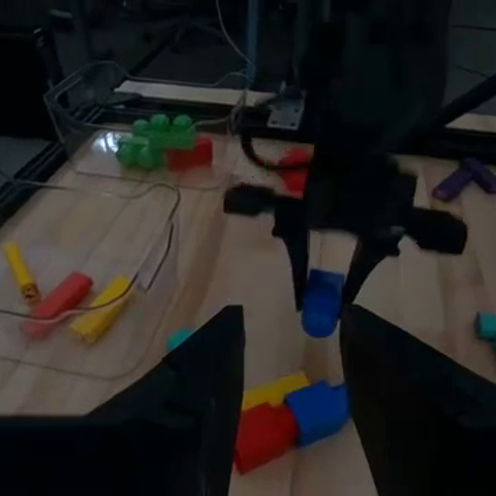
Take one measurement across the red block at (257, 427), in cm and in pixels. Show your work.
Real size ≈ 3.8 cm
Endpoints: (248, 409), (272, 457)
Size in pixels = √((272 - 248)² + (457 - 409)²) = 54 px
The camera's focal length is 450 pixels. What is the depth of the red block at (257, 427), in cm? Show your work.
Distance from the camera = focal length · real size / size in pixels = 450 · 3.8 / 54 = 31.7 cm
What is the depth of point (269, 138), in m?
0.724
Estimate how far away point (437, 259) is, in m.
0.521
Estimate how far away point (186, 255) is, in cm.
51.3
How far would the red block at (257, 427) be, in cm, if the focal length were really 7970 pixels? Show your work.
Distance from the camera = focal length · real size / size in pixels = 7970 · 3.8 / 54 = 560.9 cm
